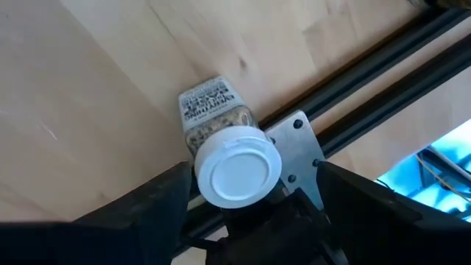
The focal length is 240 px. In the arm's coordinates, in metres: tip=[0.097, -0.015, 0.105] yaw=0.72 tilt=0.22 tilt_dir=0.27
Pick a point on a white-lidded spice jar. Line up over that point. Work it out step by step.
White-lidded spice jar: pixel (234, 152)
Going straight down, the gripper lands at: (221, 97)
Gap right in the image: about -0.010 m (measured parallel to the ground, though from here the point appears right of the landing spot)
Gap up in the image: about 0.007 m (measured parallel to the ground, though from here the point appears below the landing spot)
Image right, in the arm's axes = (cos(yaw), sin(yaw)) = (cos(0.72), sin(0.72)) = (0.752, 0.659)
Image up, in the arm's axes = (-sin(yaw), cos(yaw)) = (-0.659, 0.752)
Move = gap right * image right + gap up * image up = -0.010 * (0.752, 0.659) + 0.007 * (-0.659, 0.752) = (-0.012, -0.001) m
New position = tip + move = (0.097, -0.015) + (-0.012, -0.001) = (0.085, -0.016) m
Length of the move = sqrt((-0.012)^2 + (-0.001)^2) = 0.012 m
Already lined up (within 0.02 m)? 0.012 < 0.02, so yes
